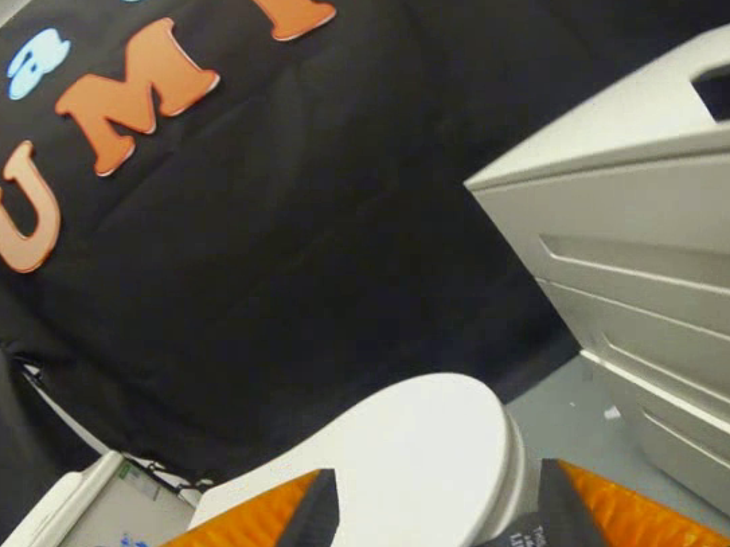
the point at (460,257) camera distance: 1043 millimeters
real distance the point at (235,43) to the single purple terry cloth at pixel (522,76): not in frame
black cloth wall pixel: (313,206)
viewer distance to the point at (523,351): 1133 millimeters
